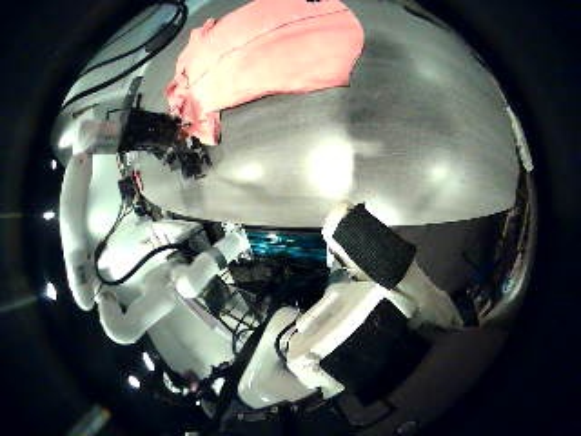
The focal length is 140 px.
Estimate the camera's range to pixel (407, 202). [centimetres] 20
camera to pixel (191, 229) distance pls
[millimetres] 1650
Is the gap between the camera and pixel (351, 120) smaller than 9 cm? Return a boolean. false
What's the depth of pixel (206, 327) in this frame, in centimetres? 297
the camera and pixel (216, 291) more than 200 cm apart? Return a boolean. false
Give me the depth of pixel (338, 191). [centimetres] 25
